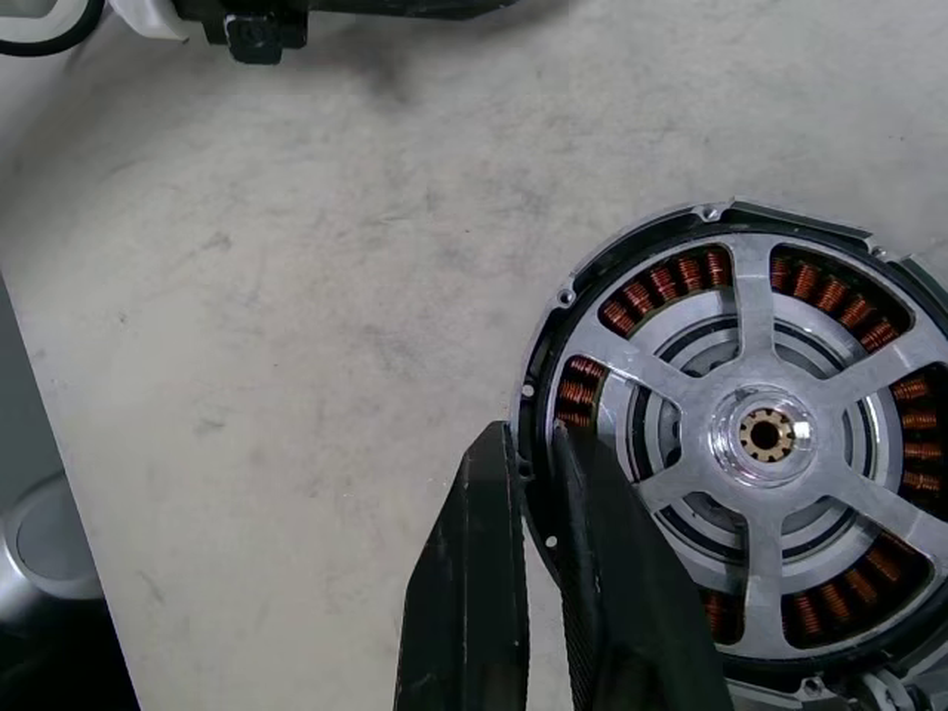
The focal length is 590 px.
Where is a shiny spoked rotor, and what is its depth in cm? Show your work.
Pixel: (756, 362)
Endpoints: (730, 203), (730, 656)
Span in the image = 656 - 203 = 453 px
True span ~ 7.3 cm
Depth = focal length * true span / span in the image = 590 * 7.3 / 453 = 9.5 cm
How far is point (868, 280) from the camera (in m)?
0.095
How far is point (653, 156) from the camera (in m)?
0.172
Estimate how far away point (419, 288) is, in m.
0.182
